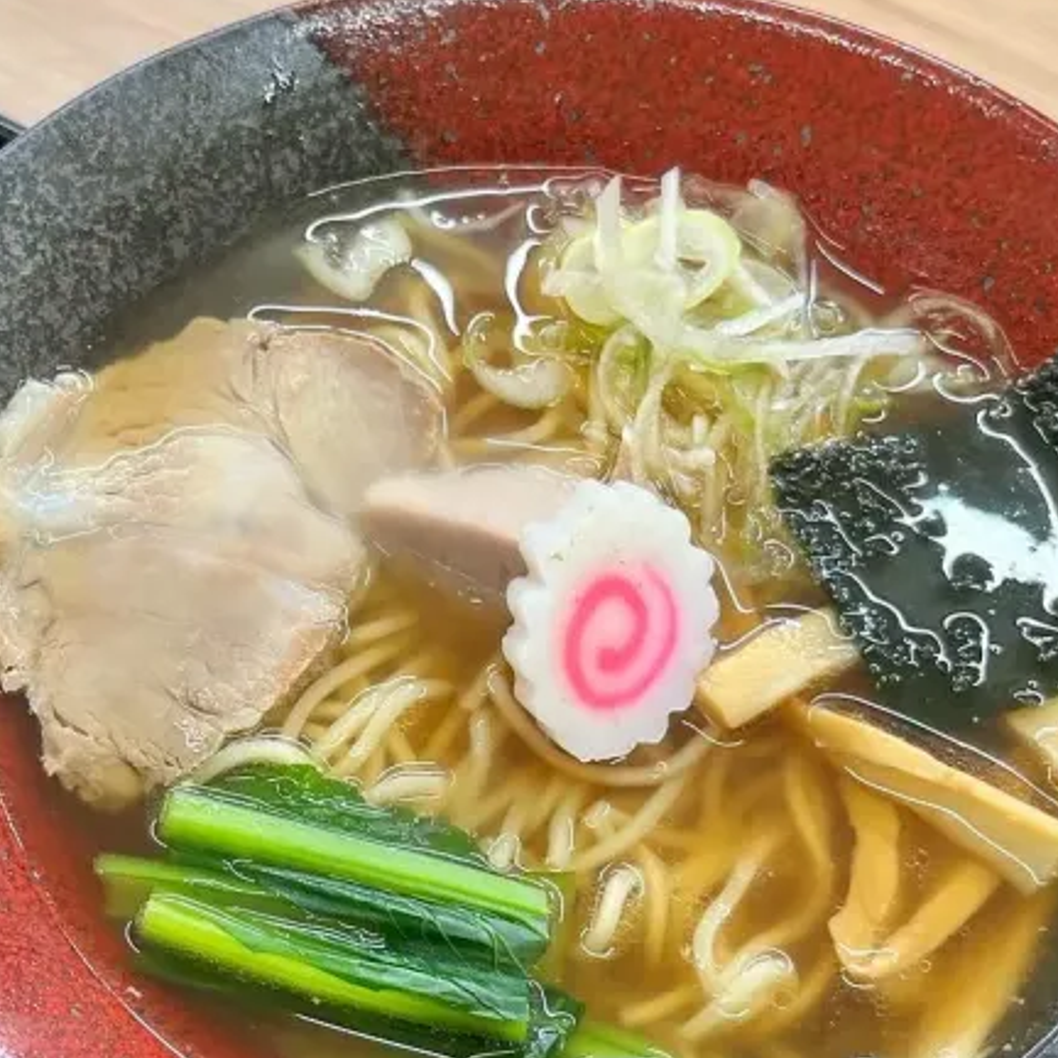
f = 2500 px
Measured point to point, the pink swirl on fish cake @ x=618, y=637 and the chashu pork slice @ x=184, y=540 are 6.5cm apart.
The pink swirl on fish cake lies at roughly 36.0cm from the camera.
The vector from the surface at x=348, y=255 to the green leafy vegetable @ x=385, y=963 has a length of 12.2cm.
The z-distance from the camera to the green leafy vegetable @ x=385, y=963 is 33.7cm.
From the lens, the chashu pork slice @ x=184, y=540 is about 37.1cm away.
The surface at x=108, y=846 and the surface at x=765, y=373 are 12.6cm apart.
